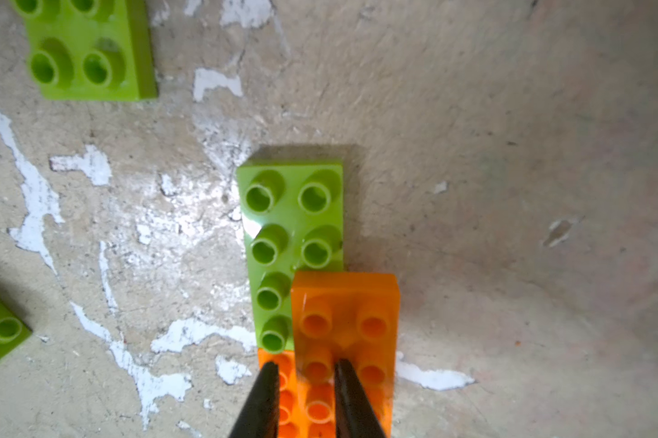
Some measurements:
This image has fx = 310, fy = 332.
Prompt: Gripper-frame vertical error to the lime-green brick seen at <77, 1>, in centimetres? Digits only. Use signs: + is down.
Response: -10

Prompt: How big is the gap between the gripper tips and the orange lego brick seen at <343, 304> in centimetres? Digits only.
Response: 3

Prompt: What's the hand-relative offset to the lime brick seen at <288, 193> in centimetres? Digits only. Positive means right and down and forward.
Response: (-1, -5, +2)

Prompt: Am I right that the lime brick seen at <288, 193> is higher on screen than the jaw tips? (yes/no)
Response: yes

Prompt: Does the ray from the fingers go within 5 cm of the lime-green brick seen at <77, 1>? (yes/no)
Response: no

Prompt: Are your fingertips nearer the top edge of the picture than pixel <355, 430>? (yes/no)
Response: yes

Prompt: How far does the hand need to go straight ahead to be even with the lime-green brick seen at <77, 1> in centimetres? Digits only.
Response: 3

